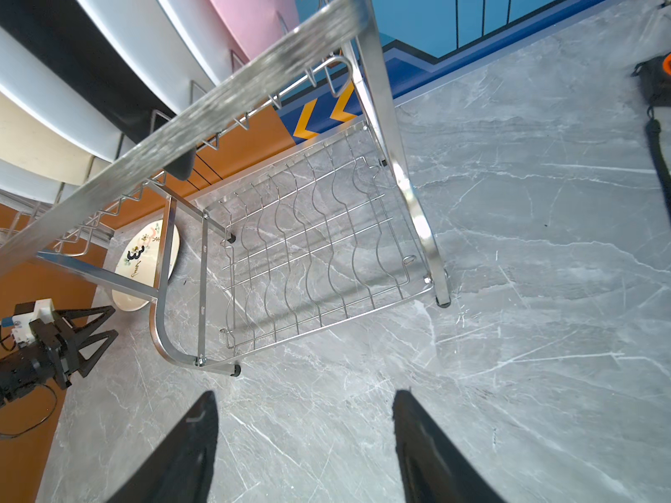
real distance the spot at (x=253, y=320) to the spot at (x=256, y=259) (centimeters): 10.1
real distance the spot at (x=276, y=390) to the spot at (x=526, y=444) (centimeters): 27.7
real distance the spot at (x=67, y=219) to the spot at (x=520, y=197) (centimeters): 43.6
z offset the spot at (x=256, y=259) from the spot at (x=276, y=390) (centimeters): 10.2
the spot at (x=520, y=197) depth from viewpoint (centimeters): 37.5
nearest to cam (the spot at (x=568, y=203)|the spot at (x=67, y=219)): spot at (x=67, y=219)
